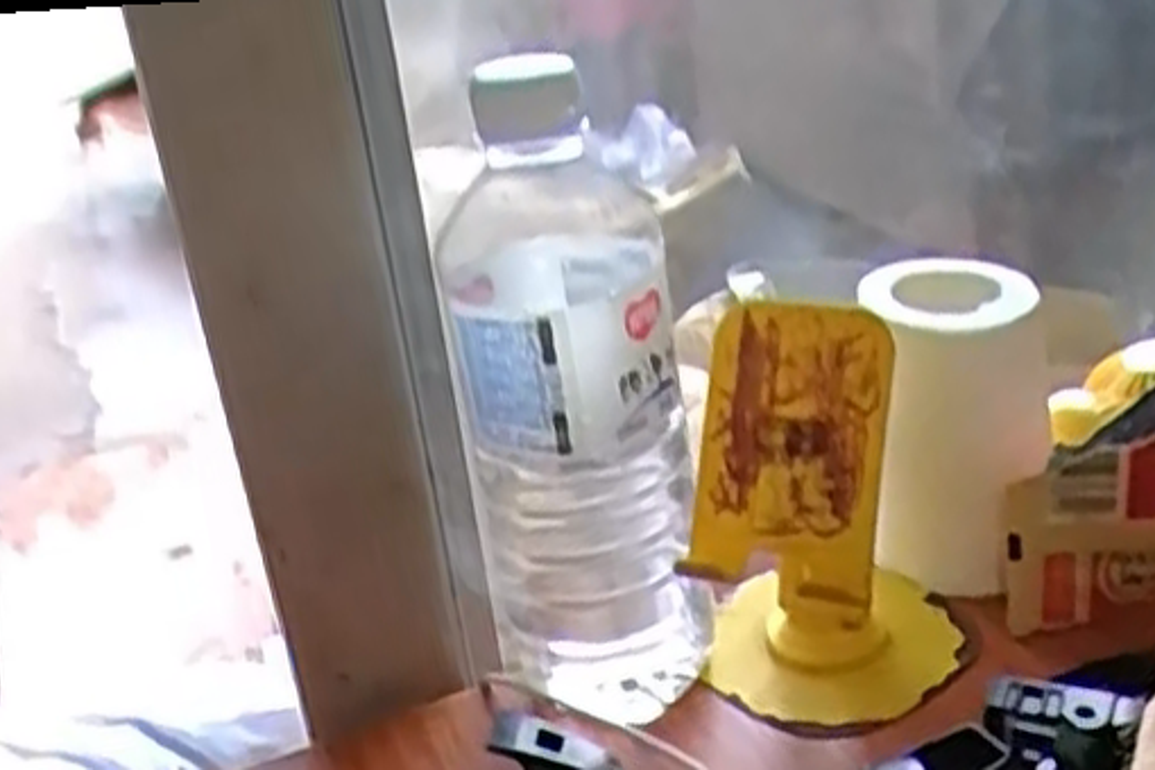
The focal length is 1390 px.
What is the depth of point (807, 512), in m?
0.425
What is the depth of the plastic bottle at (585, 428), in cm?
45.1
